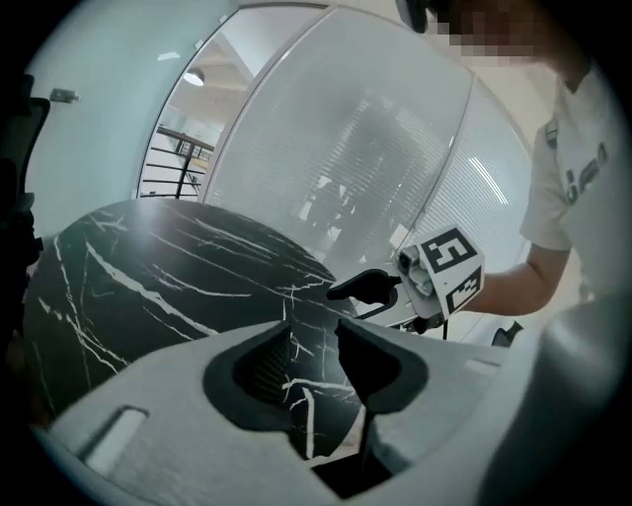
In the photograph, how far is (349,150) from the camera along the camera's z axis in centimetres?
63.2

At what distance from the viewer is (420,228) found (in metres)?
0.703

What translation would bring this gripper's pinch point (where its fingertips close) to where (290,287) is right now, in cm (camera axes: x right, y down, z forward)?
(-7.9, 4.6, 29.0)

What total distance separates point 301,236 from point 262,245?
0.935 ft

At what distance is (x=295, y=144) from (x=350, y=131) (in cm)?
27.3

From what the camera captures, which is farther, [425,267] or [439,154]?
[439,154]

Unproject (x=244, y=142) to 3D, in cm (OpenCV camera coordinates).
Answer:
(-38.2, -57.4, 64.3)

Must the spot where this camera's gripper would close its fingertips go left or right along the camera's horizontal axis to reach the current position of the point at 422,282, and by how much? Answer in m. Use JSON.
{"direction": "right", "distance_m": 0.121}

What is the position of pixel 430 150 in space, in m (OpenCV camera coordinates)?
(0.596, -0.529, 0.584)

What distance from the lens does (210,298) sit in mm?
232

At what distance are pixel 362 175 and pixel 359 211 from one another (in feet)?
0.593

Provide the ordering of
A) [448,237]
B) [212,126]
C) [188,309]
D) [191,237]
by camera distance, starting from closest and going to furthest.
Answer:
[448,237]
[188,309]
[191,237]
[212,126]

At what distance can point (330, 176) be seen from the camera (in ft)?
2.220

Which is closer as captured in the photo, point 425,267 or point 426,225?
point 425,267

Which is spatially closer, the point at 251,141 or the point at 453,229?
the point at 453,229

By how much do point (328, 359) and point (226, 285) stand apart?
10.06 inches

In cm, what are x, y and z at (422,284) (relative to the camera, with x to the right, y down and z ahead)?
(12.8, 4.0, 15.7)

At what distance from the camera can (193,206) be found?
18.36 inches

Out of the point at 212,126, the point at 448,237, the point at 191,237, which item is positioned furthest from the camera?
the point at 212,126

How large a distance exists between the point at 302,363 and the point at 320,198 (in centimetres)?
66.8

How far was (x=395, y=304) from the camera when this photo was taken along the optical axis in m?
0.167

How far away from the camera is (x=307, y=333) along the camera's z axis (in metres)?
0.290

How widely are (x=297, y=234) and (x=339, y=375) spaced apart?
2.097ft

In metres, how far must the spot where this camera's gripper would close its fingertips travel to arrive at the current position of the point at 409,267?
0.133

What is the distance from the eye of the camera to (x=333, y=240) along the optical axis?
0.763 metres

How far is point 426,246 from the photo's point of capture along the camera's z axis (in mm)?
167

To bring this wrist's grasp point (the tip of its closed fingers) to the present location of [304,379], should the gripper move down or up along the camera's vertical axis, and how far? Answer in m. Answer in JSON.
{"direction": "down", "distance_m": 0.156}
